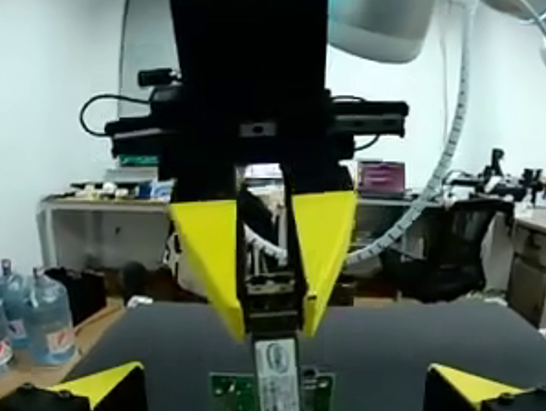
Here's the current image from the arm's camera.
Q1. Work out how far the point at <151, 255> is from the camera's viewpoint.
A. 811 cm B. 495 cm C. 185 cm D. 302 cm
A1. D

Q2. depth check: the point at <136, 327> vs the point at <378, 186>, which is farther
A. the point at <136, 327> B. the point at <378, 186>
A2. B

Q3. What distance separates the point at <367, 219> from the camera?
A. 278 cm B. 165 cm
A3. A

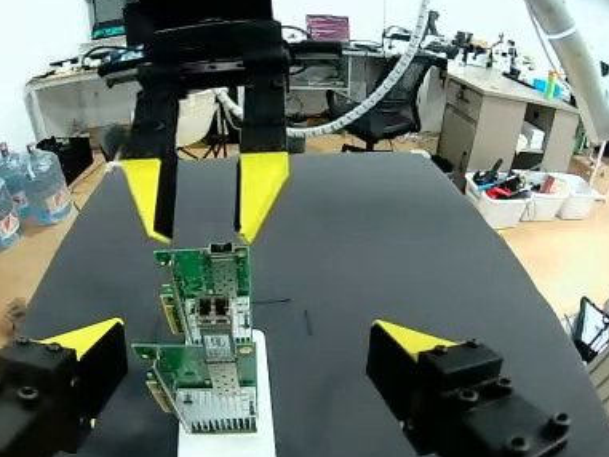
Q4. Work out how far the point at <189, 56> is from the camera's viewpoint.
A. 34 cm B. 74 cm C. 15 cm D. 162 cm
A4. C

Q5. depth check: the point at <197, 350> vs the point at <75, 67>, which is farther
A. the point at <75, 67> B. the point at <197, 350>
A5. A

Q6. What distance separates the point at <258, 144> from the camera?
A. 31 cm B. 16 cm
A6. B

